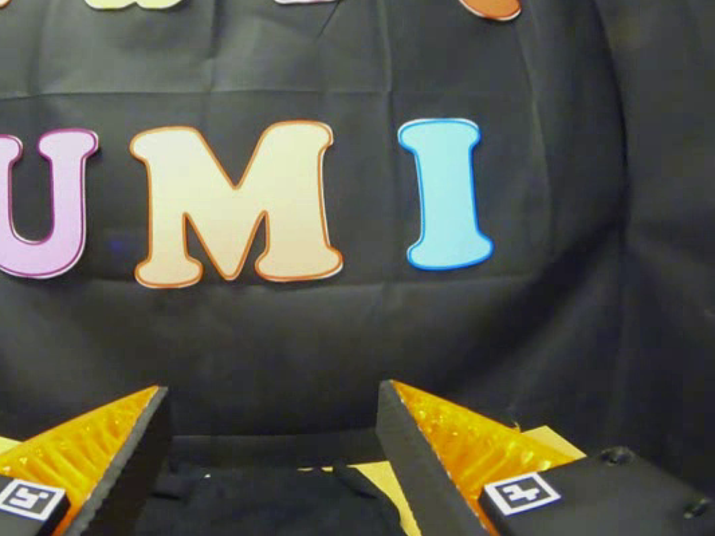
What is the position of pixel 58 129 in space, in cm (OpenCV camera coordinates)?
(-51.4, -27.4, 60.8)

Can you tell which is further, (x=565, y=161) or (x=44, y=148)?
(x=565, y=161)

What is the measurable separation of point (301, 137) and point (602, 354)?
2.836 feet

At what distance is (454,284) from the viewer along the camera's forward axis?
2.572 feet

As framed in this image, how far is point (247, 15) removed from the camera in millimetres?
699

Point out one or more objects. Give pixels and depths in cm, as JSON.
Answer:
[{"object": "dark garment", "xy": [262, 531], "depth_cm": 45.8}]

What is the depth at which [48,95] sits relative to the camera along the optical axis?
1.956ft

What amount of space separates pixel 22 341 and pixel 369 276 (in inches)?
25.79

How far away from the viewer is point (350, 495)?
569mm

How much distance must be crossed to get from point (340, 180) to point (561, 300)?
543 mm

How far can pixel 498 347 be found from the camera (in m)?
0.833

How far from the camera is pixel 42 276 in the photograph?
62.7cm

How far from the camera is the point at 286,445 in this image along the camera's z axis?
0.769 metres

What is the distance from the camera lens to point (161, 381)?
0.704m

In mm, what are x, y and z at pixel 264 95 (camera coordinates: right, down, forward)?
(-150, -339, 700)

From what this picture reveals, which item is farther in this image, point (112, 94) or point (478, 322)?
point (478, 322)

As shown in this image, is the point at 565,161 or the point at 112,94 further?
the point at 565,161

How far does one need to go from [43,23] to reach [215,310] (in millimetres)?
738
